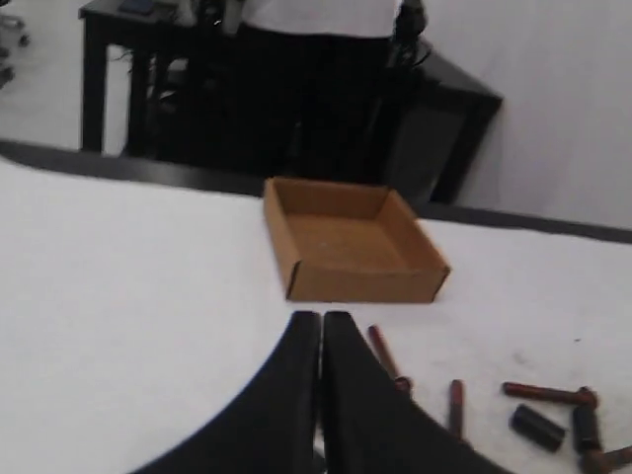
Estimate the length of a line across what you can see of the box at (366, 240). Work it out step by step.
True size ≈ 16.0 cm
Opposite edges: (271, 239), (432, 242)
Size in pixels = √((432 - 271)² + (242 - 239)²) = 161 px
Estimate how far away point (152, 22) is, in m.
1.34
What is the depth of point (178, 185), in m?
0.55
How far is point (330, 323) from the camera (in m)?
0.11
